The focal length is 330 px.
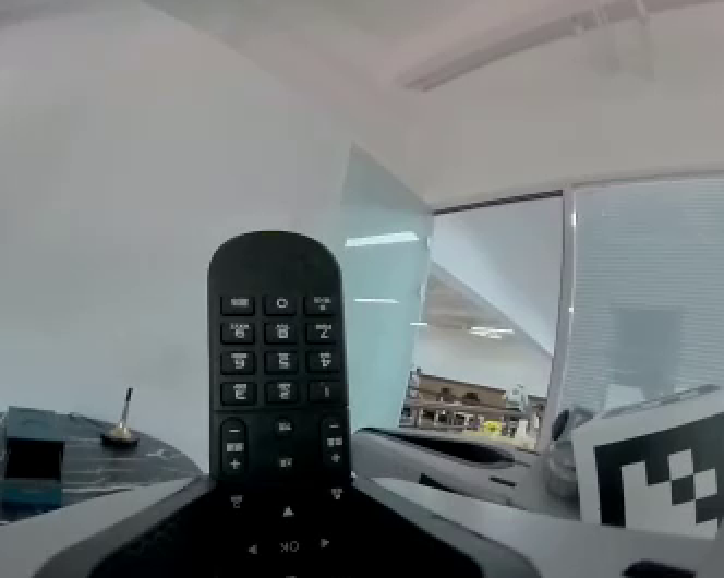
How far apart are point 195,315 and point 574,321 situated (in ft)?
5.76

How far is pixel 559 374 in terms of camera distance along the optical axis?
5.012 feet

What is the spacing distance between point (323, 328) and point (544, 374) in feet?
6.64

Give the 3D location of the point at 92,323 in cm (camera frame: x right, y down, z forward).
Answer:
(-93.5, 11.2, 90.3)

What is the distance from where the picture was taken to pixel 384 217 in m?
1.90

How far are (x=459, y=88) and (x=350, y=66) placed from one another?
0.83m

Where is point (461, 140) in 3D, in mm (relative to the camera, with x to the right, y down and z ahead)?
(704, -1010, 2222)

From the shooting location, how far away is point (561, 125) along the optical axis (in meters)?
1.81

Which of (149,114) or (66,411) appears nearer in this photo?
(66,411)

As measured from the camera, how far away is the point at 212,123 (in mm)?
1241

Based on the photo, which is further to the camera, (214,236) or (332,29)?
(332,29)

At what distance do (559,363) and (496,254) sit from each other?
0.75m

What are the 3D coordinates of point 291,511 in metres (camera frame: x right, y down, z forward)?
(-0.020, 0.072, 0.091)

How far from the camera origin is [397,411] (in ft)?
6.61

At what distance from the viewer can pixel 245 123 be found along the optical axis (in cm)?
135.7

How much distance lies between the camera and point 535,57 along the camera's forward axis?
1971 millimetres

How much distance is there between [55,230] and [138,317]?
440 millimetres

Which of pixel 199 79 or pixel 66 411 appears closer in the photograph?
pixel 66 411

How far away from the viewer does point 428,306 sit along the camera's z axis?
2.46 meters

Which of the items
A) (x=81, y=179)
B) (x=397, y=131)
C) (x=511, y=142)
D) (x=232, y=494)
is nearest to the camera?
(x=232, y=494)

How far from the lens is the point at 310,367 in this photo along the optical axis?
0.11 metres

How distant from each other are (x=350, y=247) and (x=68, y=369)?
1.38 metres

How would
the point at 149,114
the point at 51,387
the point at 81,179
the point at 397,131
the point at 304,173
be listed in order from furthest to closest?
the point at 397,131, the point at 304,173, the point at 149,114, the point at 81,179, the point at 51,387
